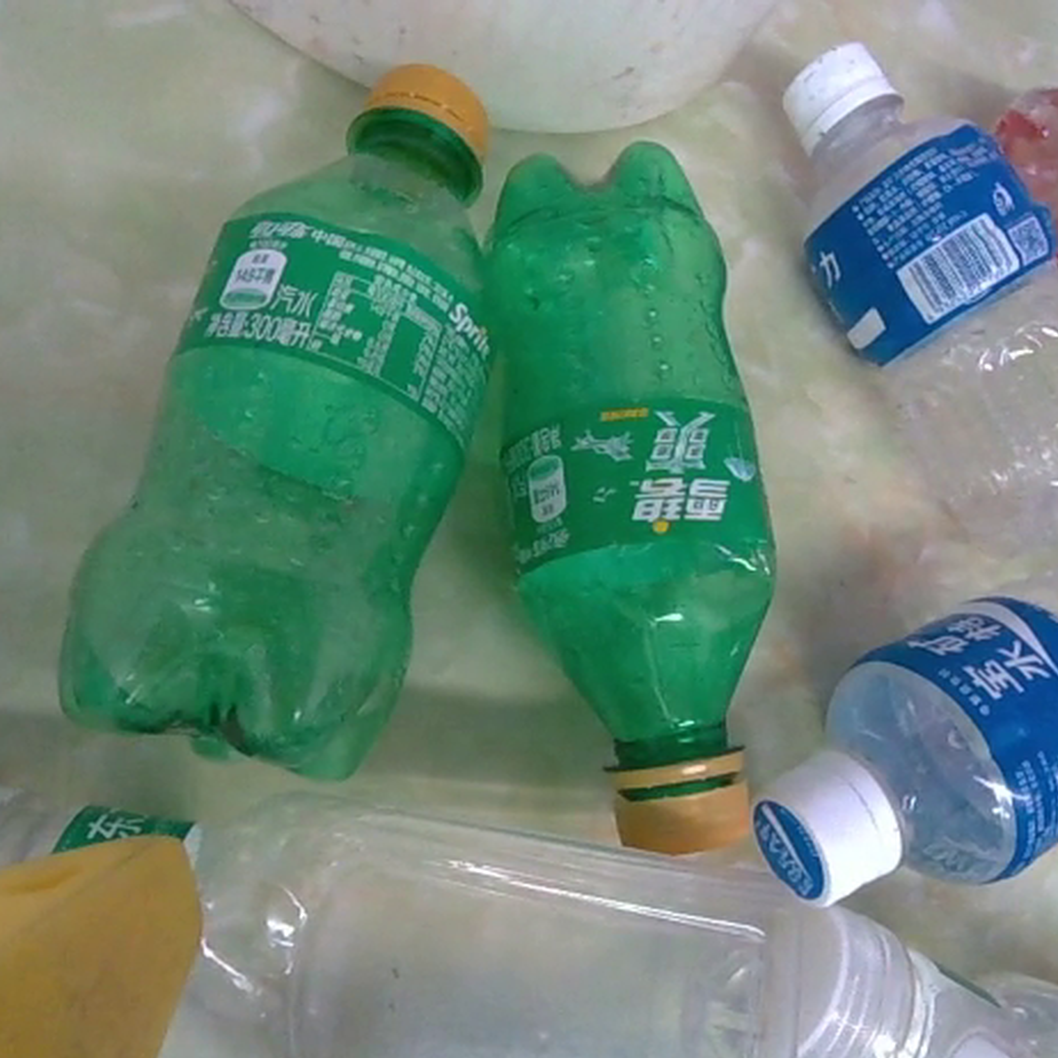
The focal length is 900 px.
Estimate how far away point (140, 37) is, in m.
0.228
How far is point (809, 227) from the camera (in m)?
0.276
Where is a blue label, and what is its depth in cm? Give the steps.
Pixel: (946, 227)
Edges: (882, 172), (969, 309)
Size in pixels = √((969 − 882)² + (309 − 172)²) = 162 px
True size ≈ 4.6 cm
Distance from the camera = focal length × true size / size in pixels = 900 × 4.6 / 162 = 25.6 cm
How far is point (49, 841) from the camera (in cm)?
14.8
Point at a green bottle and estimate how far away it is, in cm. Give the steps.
Pixel: (642, 532)
Edges: (598, 185), (681, 853)
Size in pixels = √((681 − 598)² + (853 − 185)²) = 673 px
True size ≈ 15.0 cm
Distance from the camera = focal length × true size / size in pixels = 900 × 15.0 / 673 = 20.1 cm
